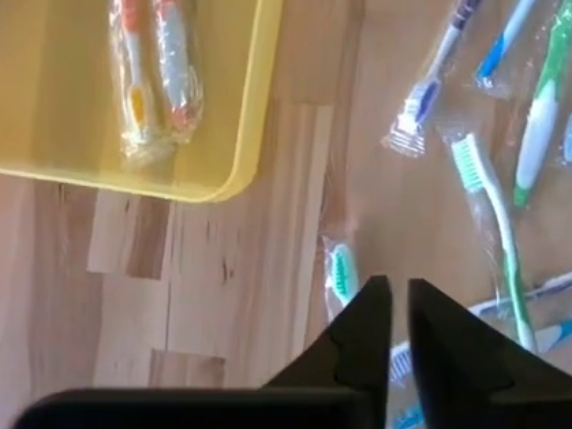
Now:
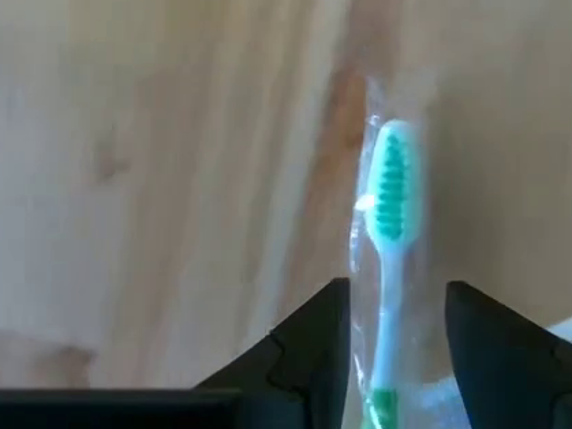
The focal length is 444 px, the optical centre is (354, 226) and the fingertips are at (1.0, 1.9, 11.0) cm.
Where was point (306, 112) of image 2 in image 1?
[309, 242]
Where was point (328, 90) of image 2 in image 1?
[316, 231]
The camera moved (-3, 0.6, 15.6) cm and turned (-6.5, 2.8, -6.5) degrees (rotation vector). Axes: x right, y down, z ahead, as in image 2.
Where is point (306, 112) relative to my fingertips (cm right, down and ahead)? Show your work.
Match in image 1: (309, 242)
Lens distortion: small
Without the rotation = (309, 242) rotated by (6.5, -2.8, 6.5) degrees = (288, 185)
Shift in y = 185 − 112 = 73 px
Pixels from centre = 185 − 226 = -41 px
Depth = (focal length × move down − pixels from centre × move ahead) / shift = (444 × 0.6 − (-41) × 15.6) / 73 = (266.4 − (-639.6)) / 73 = 906 / 73 = 12.4 cm
Right of the camera = (x − centre x) × depth / focal length = (306 − 354) × 12.4 / 444 = -1.3 cm
Down from the camera = (y − centre y) × depth / focal length = (112 − 226) × 12.4 / 444 = -3.2 cm
Offset = (right, down, depth) − fingertips = (-1.3, -3.2, 12.4) − (1.0, 1.9, 11.0) = (-2.3, -5.1, 1.4) cm
Is that point where the fingertips would close? no
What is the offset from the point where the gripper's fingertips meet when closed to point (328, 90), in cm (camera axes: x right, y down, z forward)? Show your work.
Match in image 1: (316, 231)
Lens distortion: small
Without the rotation = (316, 231) rotated by (6.5, -2.8, 6.5) degrees = (296, 175)
Shift in y = 175 − 90 = 85 px
Pixels from centre = 175 − 226 = -51 px
Depth = (focal length × move down − pixels from centre × move ahead) / shift = (444 × 0.6 − (-51) × 15.6) / 85 = (266.4 − (-795.6)) / 85 = 1062 / 85 = 12.5 cm
Right of the camera = (x − centre x) × depth / focal length = (328 − 354) × 12.5 / 444 = -0.7 cm
Down from the camera = (y − centre y) × depth / focal length = (90 − 226) × 12.5 / 444 = -3.8 cm
Offset = (right, down, depth) − fingertips = (-0.7, -3.8, 12.5) − (1.0, 1.9, 11.0) = (-1.7, -5.7, 1.5) cm
Is that point where the fingertips would close? no
